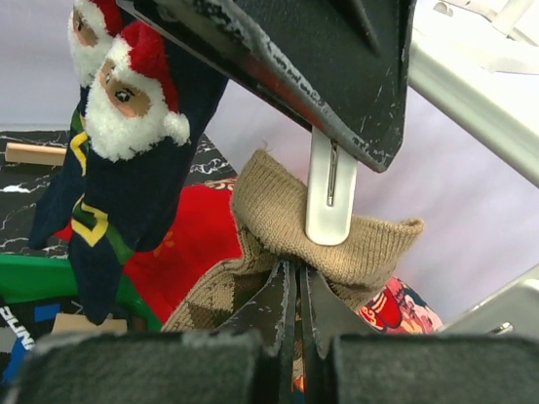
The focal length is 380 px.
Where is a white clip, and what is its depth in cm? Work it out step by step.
Location: (332, 173)
Edge pixels: (308, 185), (354, 189)
Apparent size = sqrt((354 - 308)^2 + (189 - 185)^2) = 46 px
Actual size ≈ 1.5 cm
Distance from the camera = focal length * actual size / apparent size = 380 * 1.5 / 46 = 12.4 cm
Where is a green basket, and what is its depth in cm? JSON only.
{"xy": [22, 278], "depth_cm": 38.0}
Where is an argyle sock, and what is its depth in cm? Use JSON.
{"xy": [270, 200], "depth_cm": 12.9}
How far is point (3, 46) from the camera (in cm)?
51.2
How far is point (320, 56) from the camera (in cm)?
8.3
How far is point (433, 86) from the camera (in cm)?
11.4
